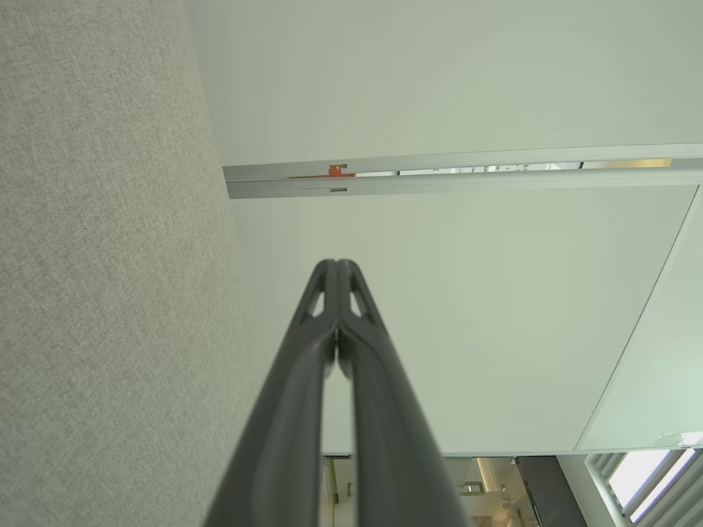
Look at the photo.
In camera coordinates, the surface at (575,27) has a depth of 568 millimeters.
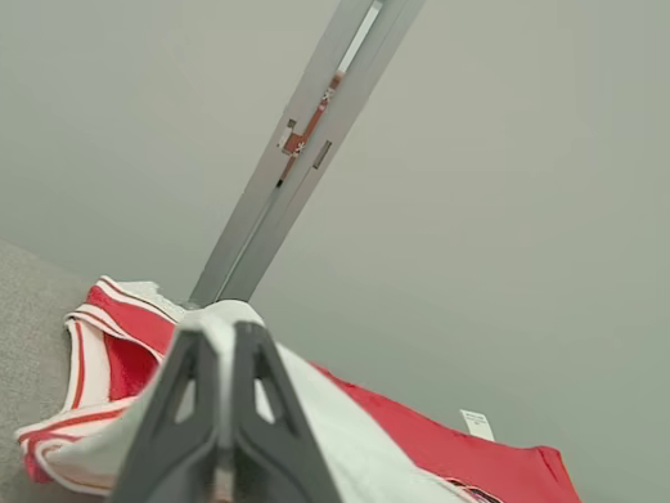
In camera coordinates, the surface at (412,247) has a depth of 828 millimeters.
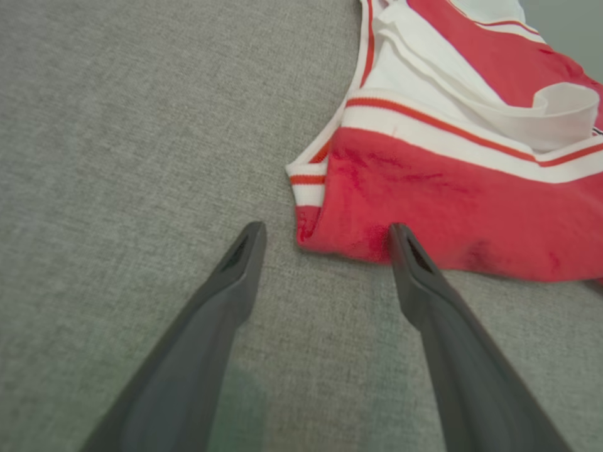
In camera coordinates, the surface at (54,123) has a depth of 100 millimeters.
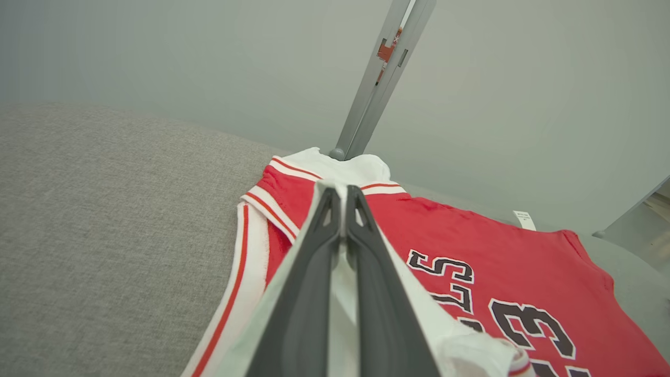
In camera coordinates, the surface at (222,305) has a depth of 144 millimeters.
